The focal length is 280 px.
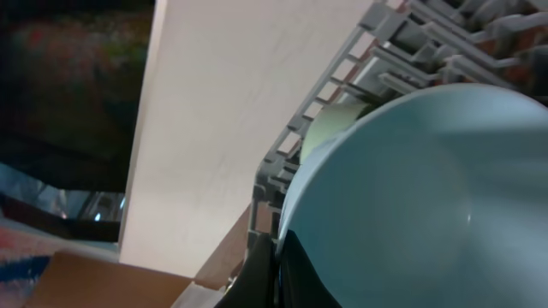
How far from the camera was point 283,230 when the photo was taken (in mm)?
88

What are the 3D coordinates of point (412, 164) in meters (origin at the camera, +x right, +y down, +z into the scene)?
(0.064, 0.005, 0.126)

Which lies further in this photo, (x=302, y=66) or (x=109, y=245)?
(x=109, y=245)

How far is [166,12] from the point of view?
0.49 meters

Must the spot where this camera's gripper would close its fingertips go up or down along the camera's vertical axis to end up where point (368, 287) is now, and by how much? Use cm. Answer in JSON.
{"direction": "down", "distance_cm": 3.1}

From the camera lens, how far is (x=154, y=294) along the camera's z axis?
4.097ft

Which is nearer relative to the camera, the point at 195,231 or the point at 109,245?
the point at 195,231

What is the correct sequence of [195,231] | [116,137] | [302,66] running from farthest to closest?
[116,137] > [195,231] > [302,66]

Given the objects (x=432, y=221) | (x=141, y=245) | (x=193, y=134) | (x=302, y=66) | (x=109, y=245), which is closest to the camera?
(x=432, y=221)

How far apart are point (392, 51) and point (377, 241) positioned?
0.29 metres

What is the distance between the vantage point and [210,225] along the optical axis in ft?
3.19

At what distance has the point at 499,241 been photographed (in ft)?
0.41

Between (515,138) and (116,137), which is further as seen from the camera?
(116,137)

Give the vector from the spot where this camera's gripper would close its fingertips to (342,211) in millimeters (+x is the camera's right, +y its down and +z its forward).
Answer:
(32, -8, 30)

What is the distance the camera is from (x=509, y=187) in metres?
0.12

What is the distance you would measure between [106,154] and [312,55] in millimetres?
1361

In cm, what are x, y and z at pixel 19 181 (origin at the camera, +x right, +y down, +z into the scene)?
(-101.0, 11.6, 110.2)

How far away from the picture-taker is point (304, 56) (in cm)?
52.3

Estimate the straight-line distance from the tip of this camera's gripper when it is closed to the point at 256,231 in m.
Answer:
0.38

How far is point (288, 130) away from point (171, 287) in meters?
1.18

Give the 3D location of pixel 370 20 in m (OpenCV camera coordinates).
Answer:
(0.118, -0.158, 0.329)

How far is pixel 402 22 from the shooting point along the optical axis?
0.32m

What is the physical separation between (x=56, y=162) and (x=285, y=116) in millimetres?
1329

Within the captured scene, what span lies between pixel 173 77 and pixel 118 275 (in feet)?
3.53

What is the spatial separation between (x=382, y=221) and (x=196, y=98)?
0.54m

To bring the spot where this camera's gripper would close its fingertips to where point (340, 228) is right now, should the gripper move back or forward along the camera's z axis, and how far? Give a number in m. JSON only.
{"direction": "forward", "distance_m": 0.031}

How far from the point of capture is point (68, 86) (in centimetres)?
148.8
